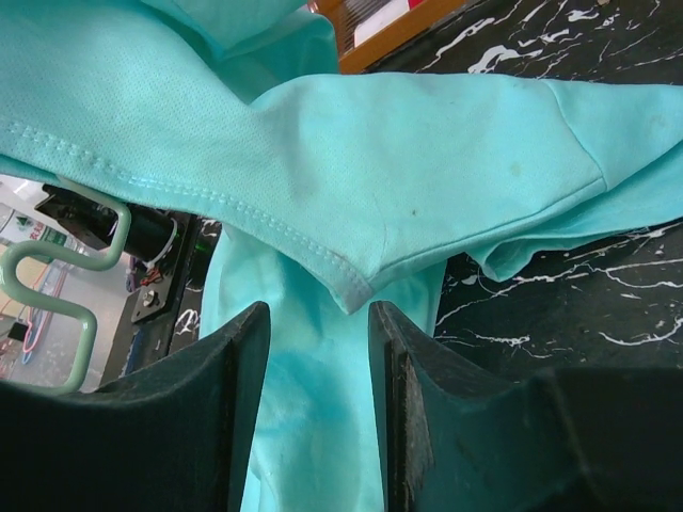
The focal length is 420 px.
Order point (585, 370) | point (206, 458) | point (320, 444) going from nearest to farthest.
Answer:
point (585, 370) < point (206, 458) < point (320, 444)

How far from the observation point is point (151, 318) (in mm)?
467

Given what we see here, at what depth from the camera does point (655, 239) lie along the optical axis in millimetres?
189

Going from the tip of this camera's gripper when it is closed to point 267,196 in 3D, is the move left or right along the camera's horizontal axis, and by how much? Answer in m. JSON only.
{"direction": "left", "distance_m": 0.023}

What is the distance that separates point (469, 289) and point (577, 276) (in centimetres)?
5.5

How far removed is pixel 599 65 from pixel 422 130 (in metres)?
0.14

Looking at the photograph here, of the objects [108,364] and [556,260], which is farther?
[108,364]

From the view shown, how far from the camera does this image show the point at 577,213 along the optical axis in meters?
0.20

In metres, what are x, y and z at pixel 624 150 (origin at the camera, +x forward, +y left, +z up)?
(0.184, -0.125, 0.048)

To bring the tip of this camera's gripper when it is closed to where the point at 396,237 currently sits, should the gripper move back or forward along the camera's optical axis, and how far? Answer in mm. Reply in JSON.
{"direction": "forward", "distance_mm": 36}

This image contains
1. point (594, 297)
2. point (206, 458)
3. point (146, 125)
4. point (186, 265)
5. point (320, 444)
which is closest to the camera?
point (206, 458)

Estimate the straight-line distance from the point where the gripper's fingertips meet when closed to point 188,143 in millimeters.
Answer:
84

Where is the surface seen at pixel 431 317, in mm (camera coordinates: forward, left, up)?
(226, -48, -31)

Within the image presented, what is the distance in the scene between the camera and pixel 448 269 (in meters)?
0.25

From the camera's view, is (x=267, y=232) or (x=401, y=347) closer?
(x=401, y=347)

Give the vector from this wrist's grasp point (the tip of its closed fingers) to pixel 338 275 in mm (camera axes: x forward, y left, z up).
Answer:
(23, -7, 10)

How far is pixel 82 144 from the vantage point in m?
0.15

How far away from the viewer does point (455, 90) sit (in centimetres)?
20.1

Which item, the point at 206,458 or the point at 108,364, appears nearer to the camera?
the point at 206,458

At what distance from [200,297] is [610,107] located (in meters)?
0.37

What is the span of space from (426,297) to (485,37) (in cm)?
23.8

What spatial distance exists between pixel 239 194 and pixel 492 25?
289 millimetres

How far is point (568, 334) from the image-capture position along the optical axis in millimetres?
193

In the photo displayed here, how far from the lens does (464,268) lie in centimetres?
24.5

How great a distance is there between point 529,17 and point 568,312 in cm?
24.2

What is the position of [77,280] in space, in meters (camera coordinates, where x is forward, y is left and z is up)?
(0.721, 0.459, -0.035)

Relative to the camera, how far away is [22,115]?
5.68 inches
